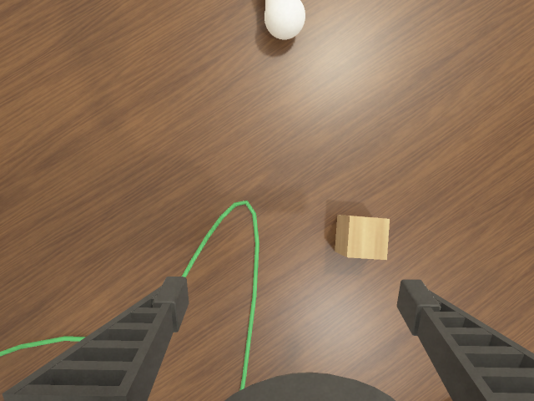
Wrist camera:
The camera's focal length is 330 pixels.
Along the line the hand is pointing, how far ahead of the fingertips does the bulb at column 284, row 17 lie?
13.4 centimeters.
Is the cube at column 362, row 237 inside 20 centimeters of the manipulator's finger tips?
Yes.
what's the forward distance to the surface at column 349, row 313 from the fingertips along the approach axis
8.8 centimeters.
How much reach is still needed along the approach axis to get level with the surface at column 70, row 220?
9.3 centimeters.
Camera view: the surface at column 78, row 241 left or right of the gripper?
Left.
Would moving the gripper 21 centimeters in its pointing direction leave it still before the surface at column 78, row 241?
No.
